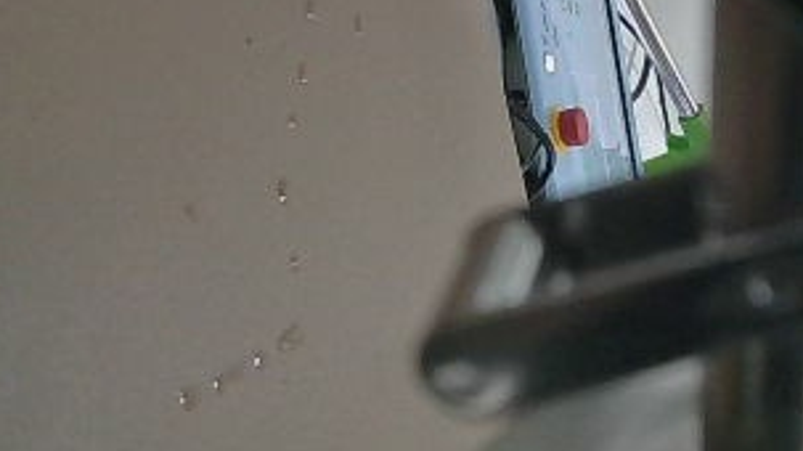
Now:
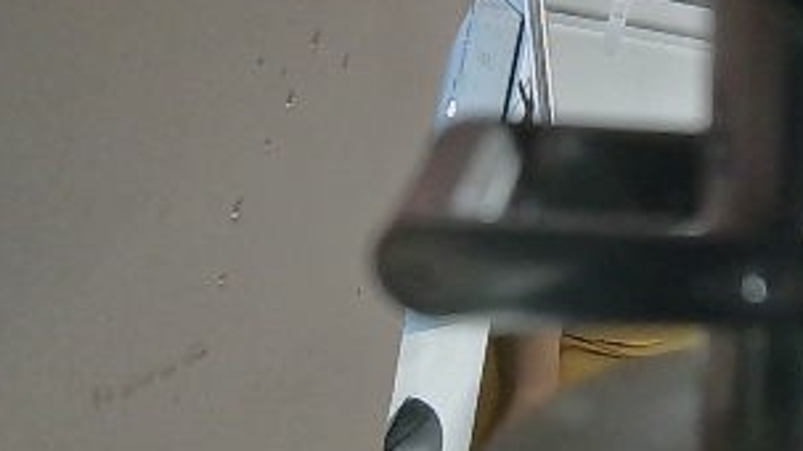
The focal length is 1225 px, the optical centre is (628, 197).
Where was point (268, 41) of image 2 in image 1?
[250, 19]
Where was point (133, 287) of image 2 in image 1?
[185, 287]
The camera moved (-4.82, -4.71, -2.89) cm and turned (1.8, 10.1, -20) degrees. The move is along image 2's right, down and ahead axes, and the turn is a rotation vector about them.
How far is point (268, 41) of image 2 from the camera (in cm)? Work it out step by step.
Same point in image 1: (250, 19)
Lens distortion: small
With the camera's turn undone = (250, 19) rotated by (-1.8, -10.1, 20) degrees = (90, -118)
Parallax in x = 90 - 268 = -178 px
Pixels from centre = 90 - 628 = -538 px
Depth = (focal length × move right - pixels from centre × move ahead) / parallax = (1225 × (-4.82) - (-538) × (-2.89)) / (-178) = (-5904.5 - 1554.82) / (-178) = -7459.32 / (-178) = 41.9 cm
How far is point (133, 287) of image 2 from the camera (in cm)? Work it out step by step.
Same point in image 1: (185, 287)
Lens distortion: small
With the camera's turn undone = (185, 287) rotated by (-1.8, -10.1, 20) degrees = (-87, 124)
Parallax in x = -87 - 133 = -220 px
Pixels from centre = -87 - 628 = -715 px
Depth = (focal length × move right - pixels from centre × move ahead) / parallax = (1225 × (-4.82) - (-715) × (-2.89)) / (-220) = (-5904.5 - 2066.35) / (-220) = -7970.85 / (-220) = 36.2 cm
